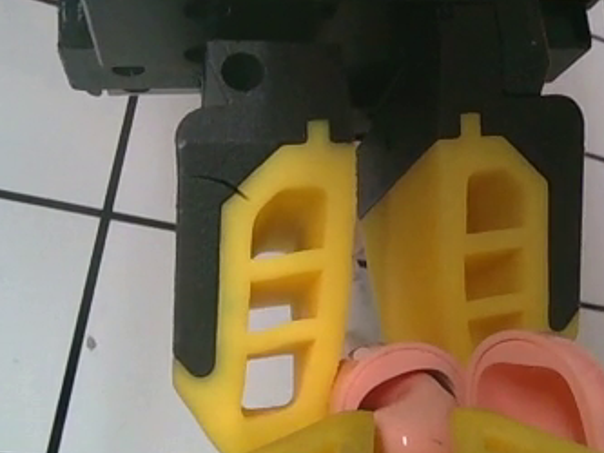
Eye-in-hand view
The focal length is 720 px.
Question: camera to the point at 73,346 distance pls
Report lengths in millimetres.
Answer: I'd say 295mm.

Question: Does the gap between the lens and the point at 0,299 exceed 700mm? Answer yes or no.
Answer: No

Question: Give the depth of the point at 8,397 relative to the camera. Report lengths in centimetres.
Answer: Close to 28.2cm.

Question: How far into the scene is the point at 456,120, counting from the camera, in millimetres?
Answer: The depth is 108mm.

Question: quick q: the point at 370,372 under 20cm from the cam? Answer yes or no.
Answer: Yes

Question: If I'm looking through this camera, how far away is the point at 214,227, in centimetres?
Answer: It's about 10.3cm away.

